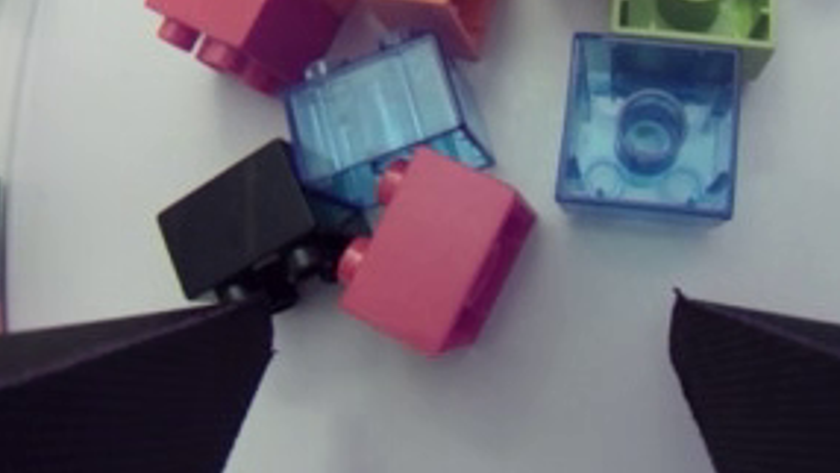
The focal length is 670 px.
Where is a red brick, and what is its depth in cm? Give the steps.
Pixel: (442, 254)
Endpoints: (388, 334), (470, 168)
Apparent size = sqrt((470 - 388)^2 + (334 - 168)^2) = 185 px
True size ≈ 3.1 cm
Depth = focal length * true size / apparent size = 670 * 3.1 / 185 = 11.2 cm
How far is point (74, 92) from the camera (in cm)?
17.2
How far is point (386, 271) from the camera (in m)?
0.11
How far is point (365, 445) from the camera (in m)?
0.13
